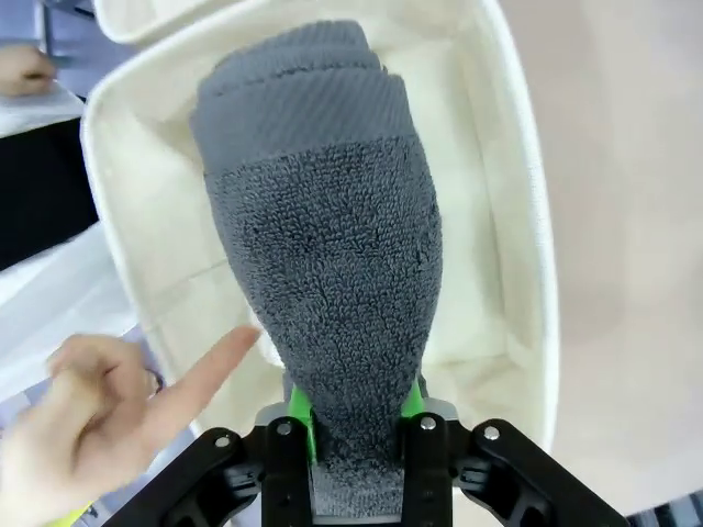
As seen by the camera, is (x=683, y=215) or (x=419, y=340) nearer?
(x=419, y=340)

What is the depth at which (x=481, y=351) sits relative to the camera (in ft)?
1.062

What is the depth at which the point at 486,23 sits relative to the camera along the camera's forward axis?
0.131 meters

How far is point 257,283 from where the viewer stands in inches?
4.19

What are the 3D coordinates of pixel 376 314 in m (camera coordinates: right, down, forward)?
(0.007, 0.012, 0.108)

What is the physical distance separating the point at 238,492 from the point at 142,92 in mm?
211

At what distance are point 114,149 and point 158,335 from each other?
0.114 metres

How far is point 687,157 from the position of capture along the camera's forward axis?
23.0 centimetres

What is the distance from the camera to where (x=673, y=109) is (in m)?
0.220

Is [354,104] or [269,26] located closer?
[354,104]

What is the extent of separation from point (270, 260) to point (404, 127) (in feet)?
0.169

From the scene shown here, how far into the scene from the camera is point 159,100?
21.1cm

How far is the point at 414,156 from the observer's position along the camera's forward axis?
0.107 metres

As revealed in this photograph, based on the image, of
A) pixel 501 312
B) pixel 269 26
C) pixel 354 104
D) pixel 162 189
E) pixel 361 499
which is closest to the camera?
pixel 354 104

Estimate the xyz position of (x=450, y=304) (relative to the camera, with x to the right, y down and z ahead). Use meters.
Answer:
(0.081, 0.028, 0.314)

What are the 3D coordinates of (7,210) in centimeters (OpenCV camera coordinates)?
(-33.5, -5.8, 28.1)

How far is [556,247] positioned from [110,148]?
31.5cm

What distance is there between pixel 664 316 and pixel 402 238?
0.321 meters

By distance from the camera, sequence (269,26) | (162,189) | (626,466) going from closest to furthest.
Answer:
(269,26) → (162,189) → (626,466)

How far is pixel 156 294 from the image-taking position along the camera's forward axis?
226 millimetres

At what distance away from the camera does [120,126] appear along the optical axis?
0.653 feet

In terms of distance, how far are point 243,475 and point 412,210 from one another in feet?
0.281

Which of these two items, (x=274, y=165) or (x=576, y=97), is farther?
(x=576, y=97)
